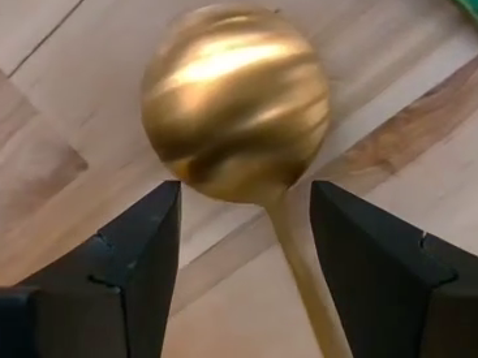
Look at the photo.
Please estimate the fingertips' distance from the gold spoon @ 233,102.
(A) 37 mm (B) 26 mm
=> B
